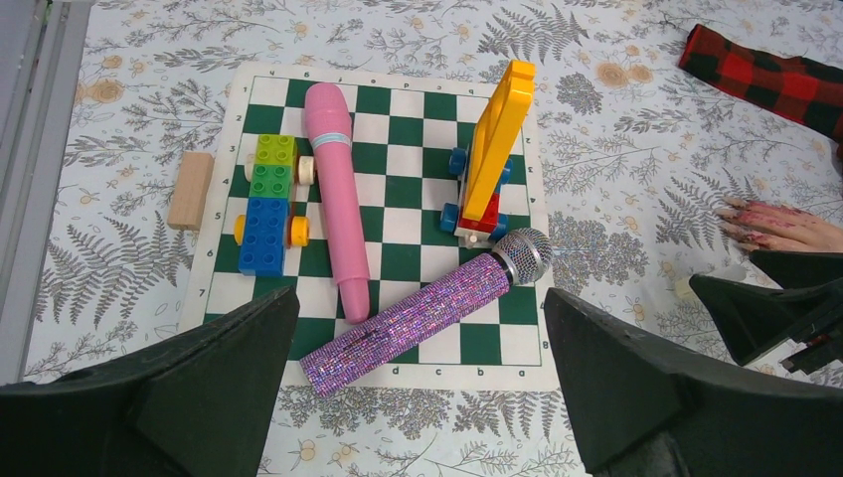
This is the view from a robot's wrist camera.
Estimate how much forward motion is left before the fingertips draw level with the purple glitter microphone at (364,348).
about 7.0 centimetres

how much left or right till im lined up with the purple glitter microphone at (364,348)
4.4 centimetres to the left

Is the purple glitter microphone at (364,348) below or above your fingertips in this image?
below

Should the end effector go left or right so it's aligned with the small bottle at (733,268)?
right

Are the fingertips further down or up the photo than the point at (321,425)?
up

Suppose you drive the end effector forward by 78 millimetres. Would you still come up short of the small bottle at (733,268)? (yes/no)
yes

